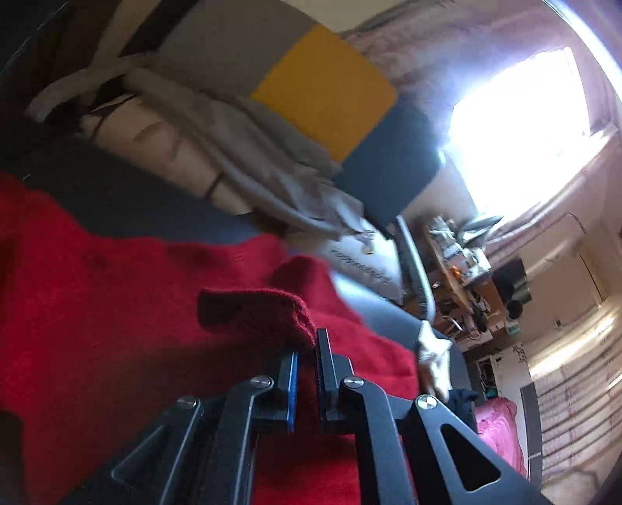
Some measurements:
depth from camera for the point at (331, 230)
about 0.603 meters
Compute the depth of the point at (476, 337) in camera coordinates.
about 1.504 meters
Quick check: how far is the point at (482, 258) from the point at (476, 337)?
about 0.694 meters
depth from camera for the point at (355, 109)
about 0.622 meters
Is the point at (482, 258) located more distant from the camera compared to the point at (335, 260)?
yes
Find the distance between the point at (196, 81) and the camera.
about 0.460 meters
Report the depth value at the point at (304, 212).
about 0.583 meters
